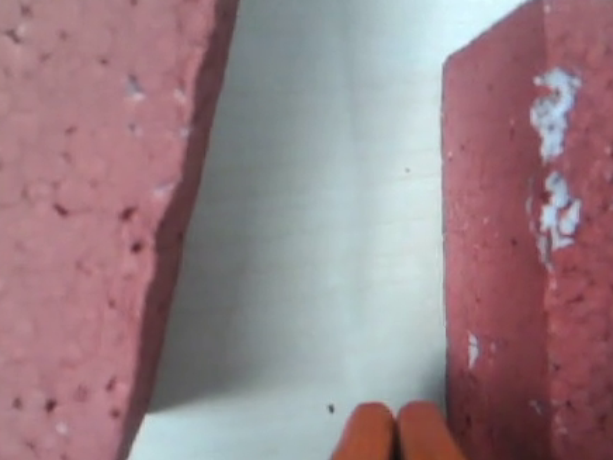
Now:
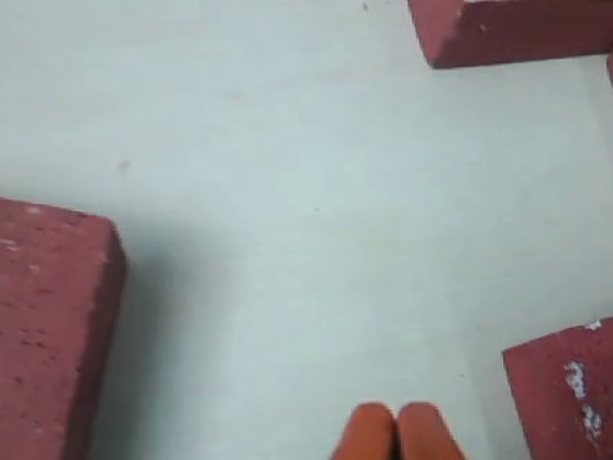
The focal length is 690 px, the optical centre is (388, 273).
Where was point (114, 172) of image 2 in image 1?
out of view
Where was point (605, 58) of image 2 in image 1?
out of view
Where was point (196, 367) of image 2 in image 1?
[387, 50]
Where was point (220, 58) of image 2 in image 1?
out of view
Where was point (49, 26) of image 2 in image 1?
out of view
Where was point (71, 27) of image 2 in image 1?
out of view
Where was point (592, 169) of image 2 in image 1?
out of view
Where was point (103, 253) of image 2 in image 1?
out of view
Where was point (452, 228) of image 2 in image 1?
out of view
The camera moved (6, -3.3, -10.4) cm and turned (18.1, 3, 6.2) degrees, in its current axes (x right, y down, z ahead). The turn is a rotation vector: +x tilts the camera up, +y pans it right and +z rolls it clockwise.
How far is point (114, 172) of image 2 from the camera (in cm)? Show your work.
In image 1: out of view, so can't triangulate
Depth ≈ 26.5 cm
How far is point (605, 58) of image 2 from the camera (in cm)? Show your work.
In image 1: out of view, so can't triangulate
Depth ≈ 33.9 cm
